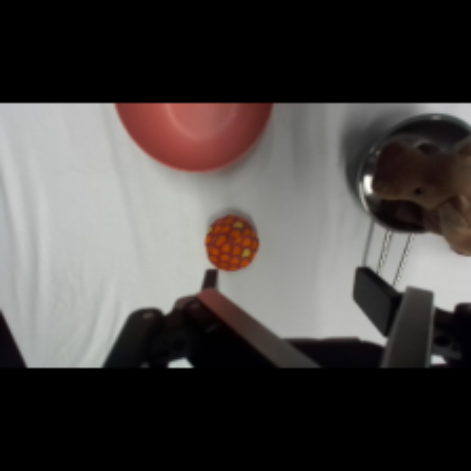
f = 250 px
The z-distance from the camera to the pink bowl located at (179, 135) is 12.9 in.
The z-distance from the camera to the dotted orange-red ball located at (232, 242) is 12.8 in.
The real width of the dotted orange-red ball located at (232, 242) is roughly 2.6 in.
